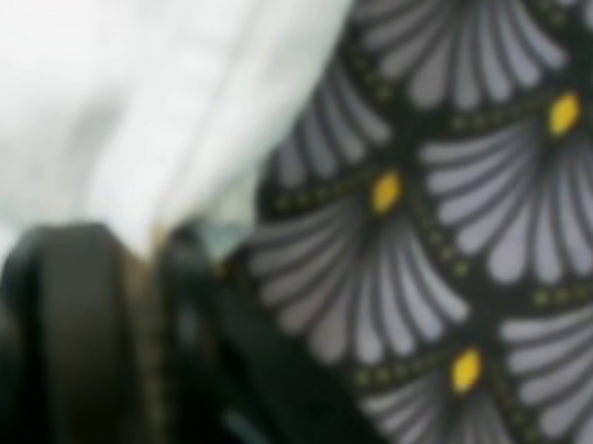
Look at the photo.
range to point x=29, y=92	11 centimetres
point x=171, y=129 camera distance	11 centimetres
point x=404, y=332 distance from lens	12 centimetres
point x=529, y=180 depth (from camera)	13 centimetres
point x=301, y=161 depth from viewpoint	12 centimetres
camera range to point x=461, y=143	13 centimetres
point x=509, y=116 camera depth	13 centimetres
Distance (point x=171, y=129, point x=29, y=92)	2 centimetres
